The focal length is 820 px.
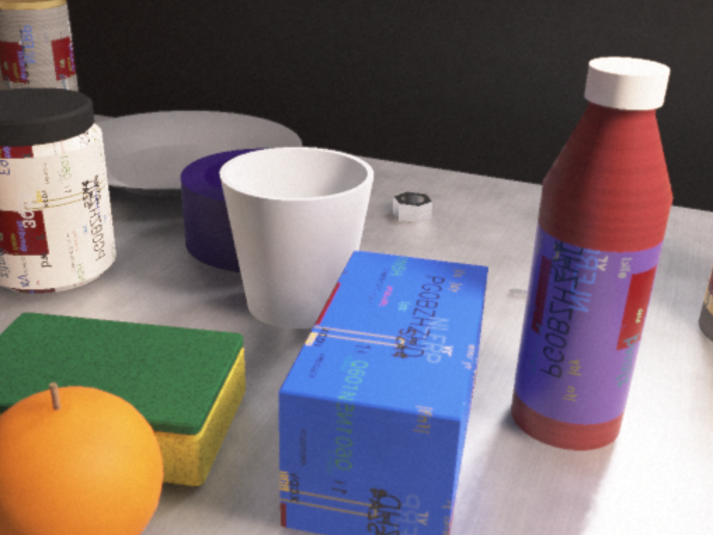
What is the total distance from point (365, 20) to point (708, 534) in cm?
66.0

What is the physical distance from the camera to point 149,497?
293 mm

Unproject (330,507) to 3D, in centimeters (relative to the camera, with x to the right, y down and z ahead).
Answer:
(-1.0, 9.3, 31.5)

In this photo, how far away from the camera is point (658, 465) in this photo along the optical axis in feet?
1.207

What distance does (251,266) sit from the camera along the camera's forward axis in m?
0.451

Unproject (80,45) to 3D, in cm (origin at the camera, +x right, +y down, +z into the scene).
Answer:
(-34.0, -27.3, 101.3)

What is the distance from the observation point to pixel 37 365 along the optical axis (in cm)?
36.4

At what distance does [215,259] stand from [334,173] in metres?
0.101

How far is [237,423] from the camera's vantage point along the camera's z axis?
38.6 cm

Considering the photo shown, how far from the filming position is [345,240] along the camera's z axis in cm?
44.5

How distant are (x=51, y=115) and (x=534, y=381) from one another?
0.295 m

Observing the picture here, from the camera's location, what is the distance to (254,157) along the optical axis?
480mm

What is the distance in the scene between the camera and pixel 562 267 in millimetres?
342
